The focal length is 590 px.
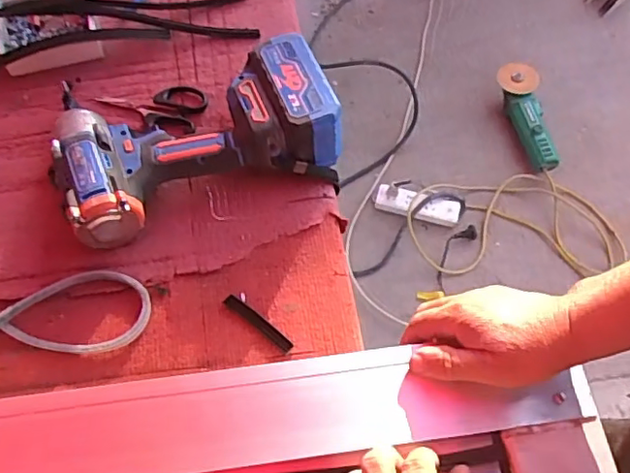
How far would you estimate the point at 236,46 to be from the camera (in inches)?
25.17

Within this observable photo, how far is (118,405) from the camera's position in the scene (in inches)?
17.16

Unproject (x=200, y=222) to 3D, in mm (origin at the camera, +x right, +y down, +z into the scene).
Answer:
(-105, -13, 536)

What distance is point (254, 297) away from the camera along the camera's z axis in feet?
1.67

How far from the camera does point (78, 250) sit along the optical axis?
52.0cm

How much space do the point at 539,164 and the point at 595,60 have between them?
433mm

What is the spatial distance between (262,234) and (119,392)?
0.18 meters

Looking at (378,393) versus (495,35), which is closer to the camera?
(378,393)

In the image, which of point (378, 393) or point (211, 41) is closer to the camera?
point (378, 393)

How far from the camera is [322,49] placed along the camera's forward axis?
1.58 m

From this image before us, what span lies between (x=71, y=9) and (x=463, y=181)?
999mm

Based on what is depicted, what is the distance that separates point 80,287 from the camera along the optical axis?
50.8 cm

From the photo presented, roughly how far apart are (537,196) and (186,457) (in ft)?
3.82

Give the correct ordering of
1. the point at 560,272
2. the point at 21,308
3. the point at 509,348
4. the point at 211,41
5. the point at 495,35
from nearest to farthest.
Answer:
the point at 509,348 < the point at 21,308 < the point at 211,41 < the point at 560,272 < the point at 495,35

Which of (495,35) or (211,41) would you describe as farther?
(495,35)

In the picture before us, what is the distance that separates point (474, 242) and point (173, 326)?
3.119 feet

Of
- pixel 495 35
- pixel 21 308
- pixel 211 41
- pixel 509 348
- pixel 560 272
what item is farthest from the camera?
pixel 495 35

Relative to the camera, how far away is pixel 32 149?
571 millimetres

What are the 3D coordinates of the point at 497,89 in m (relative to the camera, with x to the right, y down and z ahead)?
(0.472, -0.380, 1.519)

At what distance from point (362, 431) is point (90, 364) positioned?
8.93 inches

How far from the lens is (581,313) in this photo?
39.7 centimetres

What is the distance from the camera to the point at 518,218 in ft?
4.45

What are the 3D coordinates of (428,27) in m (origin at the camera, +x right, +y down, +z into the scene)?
(0.310, -0.569, 1.602)
